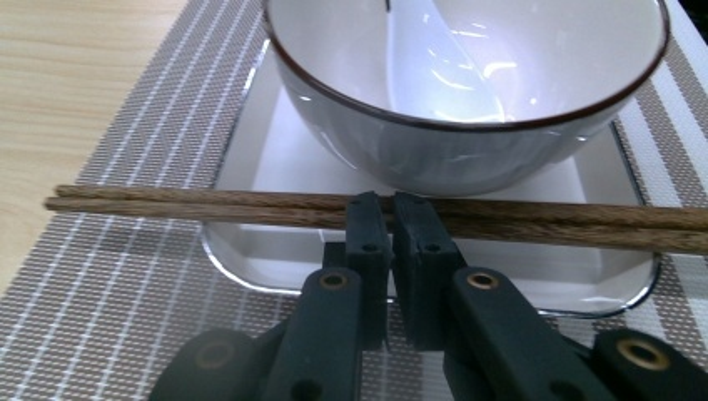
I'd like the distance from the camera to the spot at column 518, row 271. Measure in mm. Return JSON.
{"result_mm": 128}
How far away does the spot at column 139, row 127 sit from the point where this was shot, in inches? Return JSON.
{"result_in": 6.8}
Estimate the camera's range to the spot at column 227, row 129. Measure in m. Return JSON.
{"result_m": 0.171}
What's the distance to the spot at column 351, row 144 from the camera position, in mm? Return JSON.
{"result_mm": 97}
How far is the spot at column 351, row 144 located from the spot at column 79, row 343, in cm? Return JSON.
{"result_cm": 11.5}
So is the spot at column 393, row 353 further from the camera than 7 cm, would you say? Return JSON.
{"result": true}
